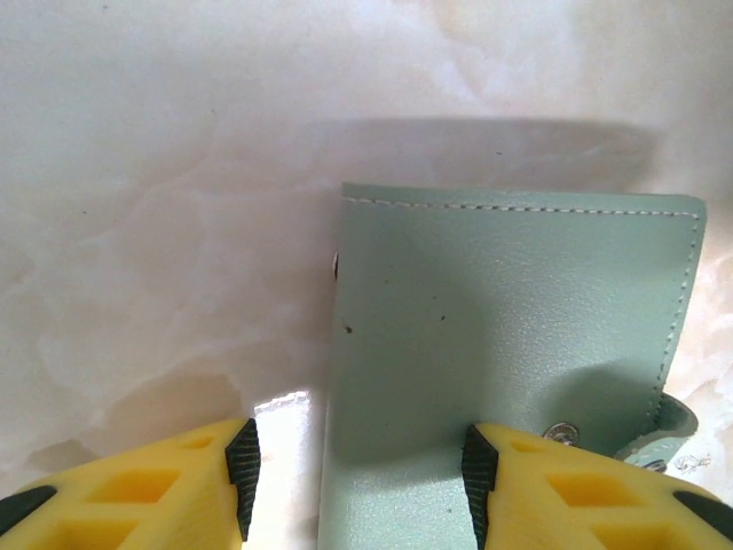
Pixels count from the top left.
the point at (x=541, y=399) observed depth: 9.2cm
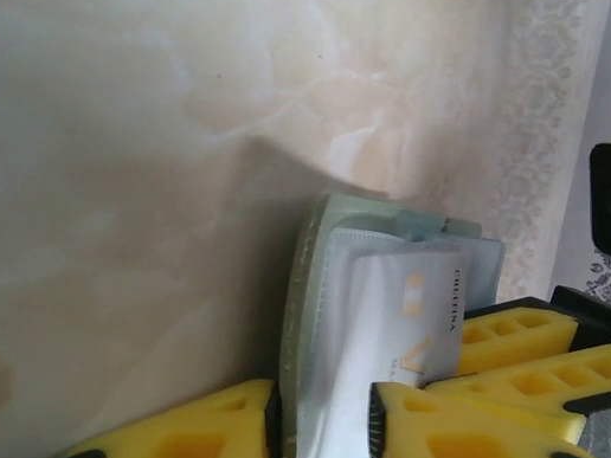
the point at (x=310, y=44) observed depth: 9.0cm
